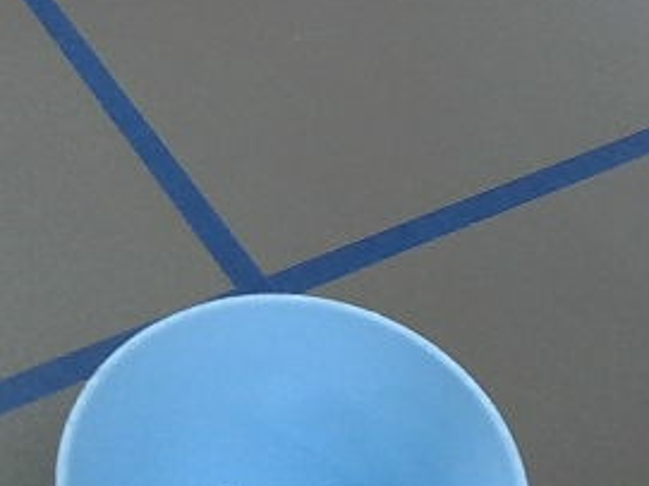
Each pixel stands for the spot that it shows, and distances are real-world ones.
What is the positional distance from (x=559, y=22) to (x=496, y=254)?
0.138m

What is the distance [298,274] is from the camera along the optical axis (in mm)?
330

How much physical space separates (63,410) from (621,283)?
17.2 cm

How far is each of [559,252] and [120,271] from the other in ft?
0.446

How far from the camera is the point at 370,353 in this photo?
0.701 ft

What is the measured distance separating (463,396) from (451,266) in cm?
13.9

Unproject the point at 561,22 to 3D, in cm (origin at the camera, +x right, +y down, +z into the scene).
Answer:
(9.4, -8.7, 44.2)

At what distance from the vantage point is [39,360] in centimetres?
29.5

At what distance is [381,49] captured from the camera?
1.365ft

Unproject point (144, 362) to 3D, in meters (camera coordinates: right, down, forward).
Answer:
(-0.033, 0.022, 0.202)

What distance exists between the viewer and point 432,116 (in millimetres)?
390

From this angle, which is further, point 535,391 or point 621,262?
point 621,262

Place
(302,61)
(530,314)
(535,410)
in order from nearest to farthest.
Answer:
1. (535,410)
2. (530,314)
3. (302,61)

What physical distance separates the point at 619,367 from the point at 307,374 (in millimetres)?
132

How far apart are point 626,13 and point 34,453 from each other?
0.302 metres

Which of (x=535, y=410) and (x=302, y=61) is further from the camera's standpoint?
(x=302, y=61)

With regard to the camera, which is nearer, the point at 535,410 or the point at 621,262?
the point at 535,410

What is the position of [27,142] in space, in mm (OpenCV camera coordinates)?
(-97, -33, 356)

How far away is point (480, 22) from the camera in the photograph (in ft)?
1.429

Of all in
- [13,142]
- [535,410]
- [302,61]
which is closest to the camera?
[535,410]

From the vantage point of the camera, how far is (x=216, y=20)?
416 mm

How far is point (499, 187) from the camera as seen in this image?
0.368 metres

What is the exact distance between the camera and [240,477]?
0.240 m
